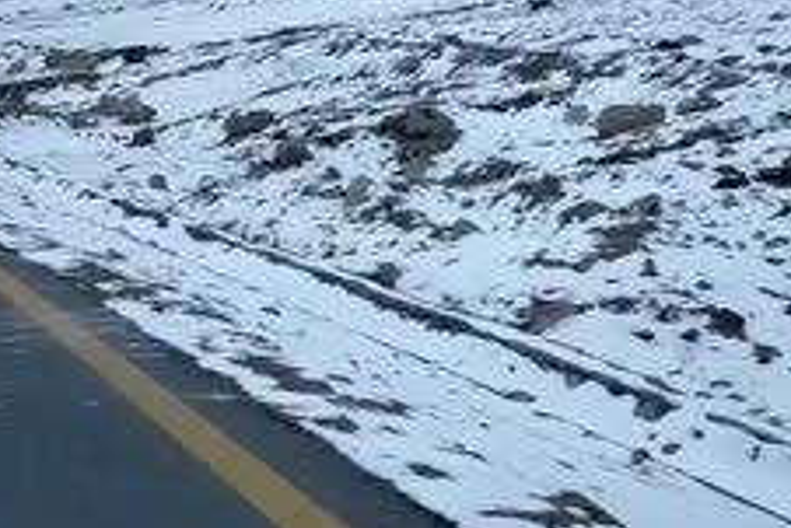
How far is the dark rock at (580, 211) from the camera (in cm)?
1062.9
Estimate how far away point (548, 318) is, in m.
8.836
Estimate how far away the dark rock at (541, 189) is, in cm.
1152.3
